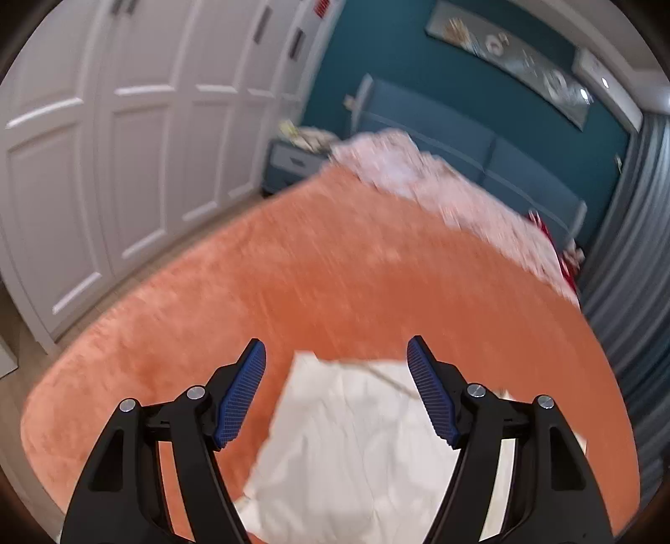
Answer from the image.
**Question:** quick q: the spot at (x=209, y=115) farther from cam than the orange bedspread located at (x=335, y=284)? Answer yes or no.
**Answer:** yes

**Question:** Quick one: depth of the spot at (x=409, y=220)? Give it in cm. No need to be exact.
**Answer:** 100 cm.

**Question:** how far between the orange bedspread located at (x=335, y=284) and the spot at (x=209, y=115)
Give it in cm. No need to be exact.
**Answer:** Roughly 101 cm in a straight line.

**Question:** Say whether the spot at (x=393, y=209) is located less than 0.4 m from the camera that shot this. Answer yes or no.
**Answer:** no

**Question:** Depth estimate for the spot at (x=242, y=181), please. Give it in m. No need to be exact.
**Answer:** Looks like 1.50 m.

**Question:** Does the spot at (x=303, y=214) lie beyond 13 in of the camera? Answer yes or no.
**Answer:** yes

